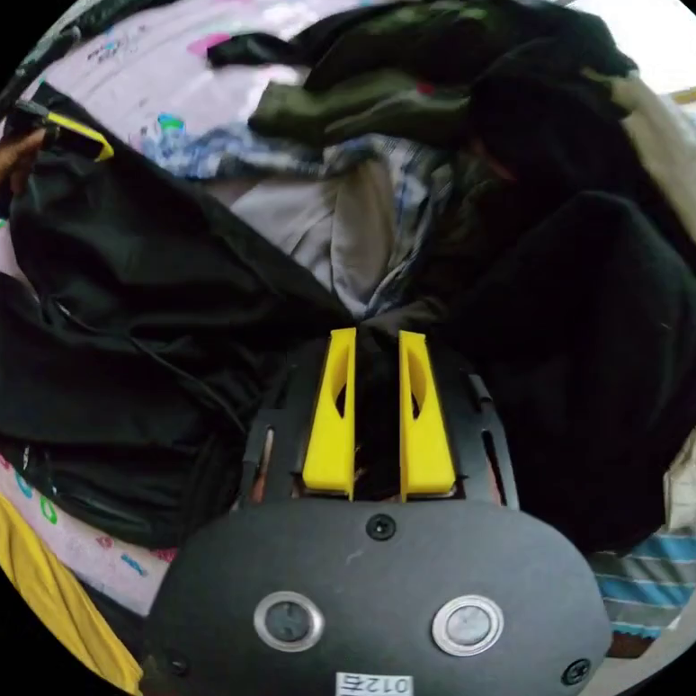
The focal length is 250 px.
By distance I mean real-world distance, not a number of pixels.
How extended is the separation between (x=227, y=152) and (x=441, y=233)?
0.269m

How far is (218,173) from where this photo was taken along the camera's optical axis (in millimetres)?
244

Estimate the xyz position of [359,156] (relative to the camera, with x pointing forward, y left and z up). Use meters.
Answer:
(0.207, -0.007, 0.190)

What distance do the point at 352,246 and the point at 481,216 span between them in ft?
0.429

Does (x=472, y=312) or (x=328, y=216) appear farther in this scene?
(x=328, y=216)

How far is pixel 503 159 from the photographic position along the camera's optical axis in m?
0.149

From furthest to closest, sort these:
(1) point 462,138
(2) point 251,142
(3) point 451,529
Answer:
(2) point 251,142
(1) point 462,138
(3) point 451,529

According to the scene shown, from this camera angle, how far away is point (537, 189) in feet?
0.456

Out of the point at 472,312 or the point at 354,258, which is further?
the point at 354,258

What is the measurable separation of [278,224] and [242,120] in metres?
0.201

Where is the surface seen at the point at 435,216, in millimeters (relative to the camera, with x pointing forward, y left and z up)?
(211, -82, 127)

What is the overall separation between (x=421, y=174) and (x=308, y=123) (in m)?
0.144

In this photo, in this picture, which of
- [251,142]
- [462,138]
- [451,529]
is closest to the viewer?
[451,529]

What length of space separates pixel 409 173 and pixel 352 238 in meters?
0.086

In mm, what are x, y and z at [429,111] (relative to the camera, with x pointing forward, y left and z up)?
(156, -68, 213)

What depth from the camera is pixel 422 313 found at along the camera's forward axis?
0.746 ft

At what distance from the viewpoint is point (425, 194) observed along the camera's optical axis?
0.645 ft

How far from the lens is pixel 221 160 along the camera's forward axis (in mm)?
235

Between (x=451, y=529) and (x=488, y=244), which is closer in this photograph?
(x=451, y=529)

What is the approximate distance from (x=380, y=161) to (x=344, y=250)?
3.75 inches

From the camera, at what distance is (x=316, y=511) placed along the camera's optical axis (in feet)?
0.162

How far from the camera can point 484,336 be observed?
17.2 centimetres

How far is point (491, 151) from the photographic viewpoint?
0.153m
